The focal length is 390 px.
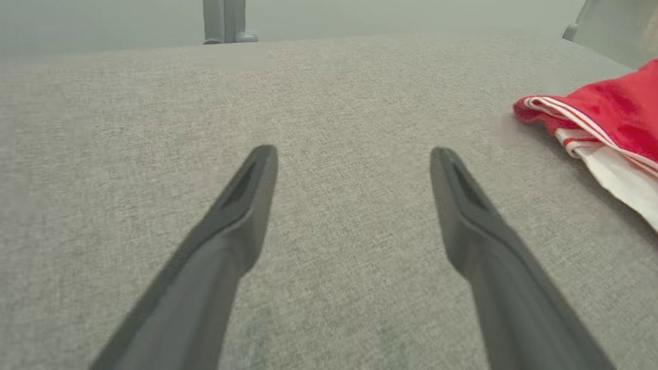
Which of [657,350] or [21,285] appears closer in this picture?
[21,285]

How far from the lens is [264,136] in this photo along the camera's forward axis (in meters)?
0.220

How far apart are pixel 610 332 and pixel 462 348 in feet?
0.235

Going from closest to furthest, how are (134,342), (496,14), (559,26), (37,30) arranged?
(134,342)
(37,30)
(496,14)
(559,26)

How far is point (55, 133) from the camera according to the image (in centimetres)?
20.1

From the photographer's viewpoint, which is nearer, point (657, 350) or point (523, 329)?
point (523, 329)

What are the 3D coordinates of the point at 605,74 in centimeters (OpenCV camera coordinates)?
(30.9, -12.2, 39.7)

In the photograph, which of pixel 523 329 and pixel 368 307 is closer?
pixel 523 329

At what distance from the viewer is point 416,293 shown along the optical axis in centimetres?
16.2

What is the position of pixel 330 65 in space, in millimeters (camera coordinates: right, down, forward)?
(2, -101, 310)

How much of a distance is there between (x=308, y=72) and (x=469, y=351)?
0.727ft

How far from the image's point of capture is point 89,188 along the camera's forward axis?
176 mm

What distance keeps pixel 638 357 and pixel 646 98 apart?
0.604 feet

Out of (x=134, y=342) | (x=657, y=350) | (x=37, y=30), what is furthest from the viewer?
(x=37, y=30)

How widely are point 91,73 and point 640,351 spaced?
1.136 ft

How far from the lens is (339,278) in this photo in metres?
0.161

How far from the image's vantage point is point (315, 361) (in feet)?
0.454

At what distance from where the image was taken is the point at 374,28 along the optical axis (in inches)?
29.80

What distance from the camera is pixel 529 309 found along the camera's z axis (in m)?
0.065

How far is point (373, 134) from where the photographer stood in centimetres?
23.6

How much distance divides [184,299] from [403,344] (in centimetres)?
10.3

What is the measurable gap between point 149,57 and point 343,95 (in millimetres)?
159

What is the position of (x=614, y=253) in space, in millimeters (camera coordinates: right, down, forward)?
(150, 36, 196)
